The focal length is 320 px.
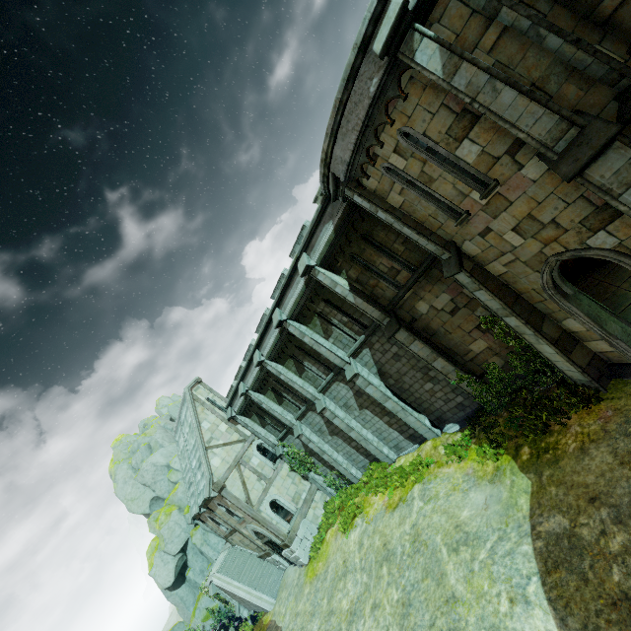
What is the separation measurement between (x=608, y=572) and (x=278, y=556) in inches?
838

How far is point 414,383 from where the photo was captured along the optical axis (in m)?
14.6

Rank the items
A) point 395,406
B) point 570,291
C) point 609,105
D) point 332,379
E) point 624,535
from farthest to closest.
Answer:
point 332,379 → point 395,406 → point 570,291 → point 624,535 → point 609,105

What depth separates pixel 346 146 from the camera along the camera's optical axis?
8.32m

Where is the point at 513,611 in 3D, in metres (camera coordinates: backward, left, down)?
(-7.12, -4.46, 6.68)

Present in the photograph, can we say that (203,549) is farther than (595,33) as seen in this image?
Yes

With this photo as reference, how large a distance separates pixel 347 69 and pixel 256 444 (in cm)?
2245

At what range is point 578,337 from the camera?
9.05 m

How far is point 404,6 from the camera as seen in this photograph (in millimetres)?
5758

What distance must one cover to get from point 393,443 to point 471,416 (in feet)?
16.4

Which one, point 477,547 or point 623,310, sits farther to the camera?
point 623,310

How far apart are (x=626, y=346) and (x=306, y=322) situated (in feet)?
37.6

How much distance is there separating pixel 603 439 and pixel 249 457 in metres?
19.8

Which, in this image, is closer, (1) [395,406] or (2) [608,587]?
(2) [608,587]

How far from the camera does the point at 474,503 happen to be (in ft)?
34.6

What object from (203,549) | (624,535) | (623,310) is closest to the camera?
(624,535)

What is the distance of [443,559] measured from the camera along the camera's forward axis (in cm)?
976

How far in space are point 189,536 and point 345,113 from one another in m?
36.8

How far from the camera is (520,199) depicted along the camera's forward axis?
284 inches

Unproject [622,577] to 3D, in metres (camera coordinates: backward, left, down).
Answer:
(-6.08, -5.92, 5.04)

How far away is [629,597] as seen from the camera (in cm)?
580

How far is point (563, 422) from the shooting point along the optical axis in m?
9.28

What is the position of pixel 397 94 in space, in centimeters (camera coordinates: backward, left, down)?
(-700, -183, -491)
